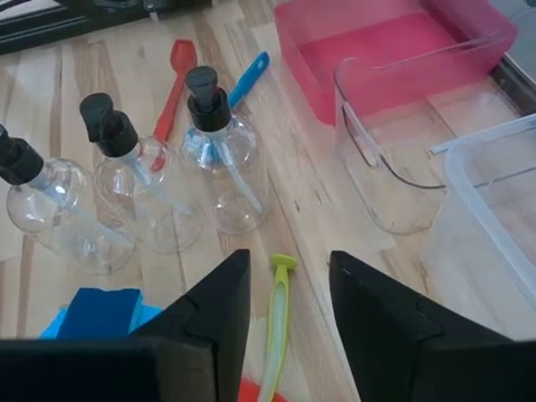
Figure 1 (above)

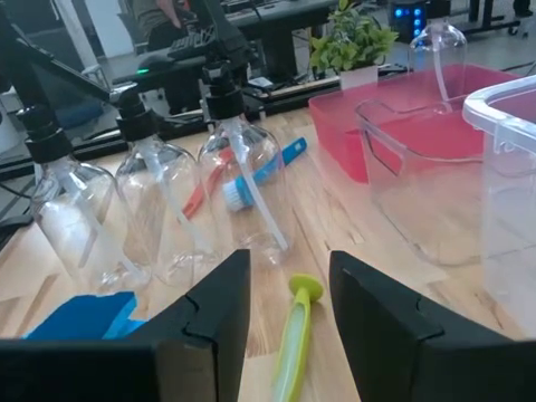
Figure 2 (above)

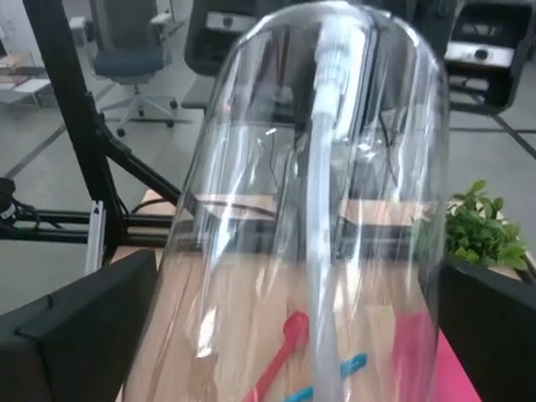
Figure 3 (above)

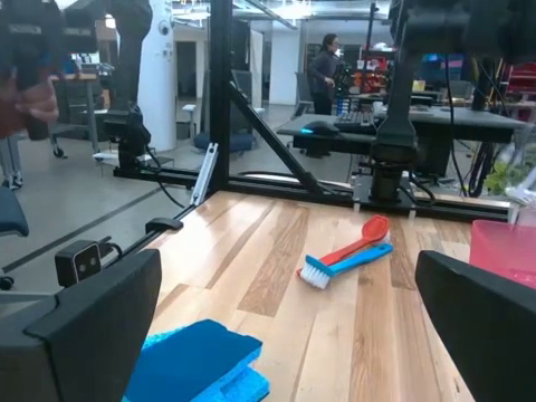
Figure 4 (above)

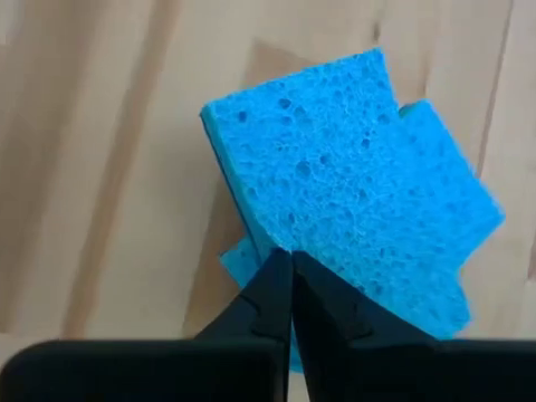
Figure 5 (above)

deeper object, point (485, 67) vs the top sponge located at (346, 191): point (485, 67)
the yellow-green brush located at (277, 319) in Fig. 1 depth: 35.3 cm
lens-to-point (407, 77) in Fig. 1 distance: 45.9 cm
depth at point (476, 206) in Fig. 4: 73.5 cm
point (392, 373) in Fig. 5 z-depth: 4.4 cm
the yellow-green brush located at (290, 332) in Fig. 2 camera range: 27.1 cm
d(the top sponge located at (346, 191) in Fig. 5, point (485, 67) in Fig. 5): 14.7 cm
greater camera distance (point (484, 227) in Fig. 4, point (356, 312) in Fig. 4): point (484, 227) in Fig. 4
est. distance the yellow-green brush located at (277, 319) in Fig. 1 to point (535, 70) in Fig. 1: 48.6 cm
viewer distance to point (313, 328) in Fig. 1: 35.0 cm
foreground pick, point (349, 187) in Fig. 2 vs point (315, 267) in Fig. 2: point (315, 267) in Fig. 2
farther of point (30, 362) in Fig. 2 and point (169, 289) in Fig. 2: point (169, 289) in Fig. 2
